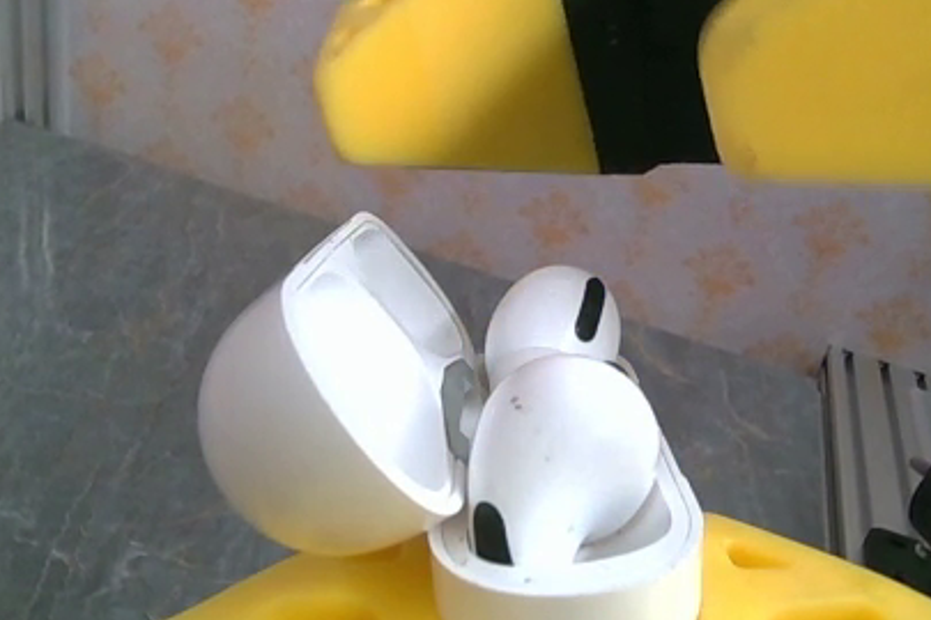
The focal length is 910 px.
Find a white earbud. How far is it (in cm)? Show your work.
Location: (562, 465)
Edge pixels: (546, 571), (579, 357)
Apparent span = √((579 − 546)² + (571 − 357)²) = 217 px
Actual span ≈ 1.6 cm
Distance from the camera = focal length × actual span ÷ apparent span = 910 × 1.6 ÷ 217 = 6.7 cm
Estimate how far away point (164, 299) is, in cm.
58.8
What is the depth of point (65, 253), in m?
0.61
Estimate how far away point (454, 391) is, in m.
0.08
